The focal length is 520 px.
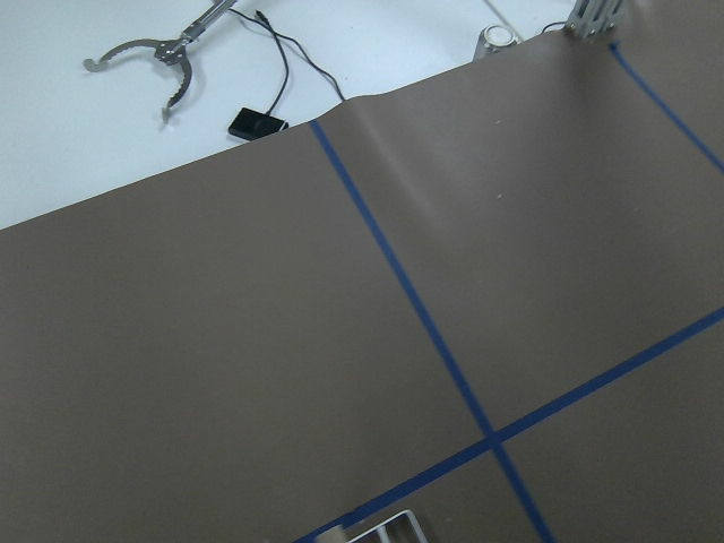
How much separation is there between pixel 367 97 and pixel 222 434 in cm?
41.0

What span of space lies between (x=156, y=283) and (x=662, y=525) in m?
0.498

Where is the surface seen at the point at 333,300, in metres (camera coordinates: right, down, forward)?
(-0.028, 0.026, 0.511)

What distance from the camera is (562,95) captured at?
2.105ft

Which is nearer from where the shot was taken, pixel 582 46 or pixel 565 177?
pixel 565 177

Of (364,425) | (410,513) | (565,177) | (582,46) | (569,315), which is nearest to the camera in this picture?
(410,513)

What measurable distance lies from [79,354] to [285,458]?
21.2 centimetres

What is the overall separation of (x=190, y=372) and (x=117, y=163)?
0.364 meters

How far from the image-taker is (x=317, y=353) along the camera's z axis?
1.596ft

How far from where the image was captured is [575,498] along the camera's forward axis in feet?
1.443

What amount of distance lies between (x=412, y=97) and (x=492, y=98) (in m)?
0.097

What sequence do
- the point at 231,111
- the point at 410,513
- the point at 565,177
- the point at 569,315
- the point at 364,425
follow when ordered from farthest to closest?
the point at 231,111 > the point at 565,177 > the point at 569,315 > the point at 364,425 > the point at 410,513

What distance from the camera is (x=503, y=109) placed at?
62.9cm

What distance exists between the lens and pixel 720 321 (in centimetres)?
51.7

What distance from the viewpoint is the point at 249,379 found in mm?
473

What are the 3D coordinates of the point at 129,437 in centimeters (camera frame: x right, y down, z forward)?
(-19.8, 13.9, 44.7)

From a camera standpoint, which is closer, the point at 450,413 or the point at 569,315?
the point at 450,413

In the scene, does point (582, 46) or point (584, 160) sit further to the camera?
point (582, 46)

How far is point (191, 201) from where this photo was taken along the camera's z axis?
55.5 cm

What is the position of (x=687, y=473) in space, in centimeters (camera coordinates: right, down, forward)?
(28.2, 17.3, 45.2)

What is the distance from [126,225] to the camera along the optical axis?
53.9 cm

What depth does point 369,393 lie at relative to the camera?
1.547ft

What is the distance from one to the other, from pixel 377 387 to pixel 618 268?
27.9cm
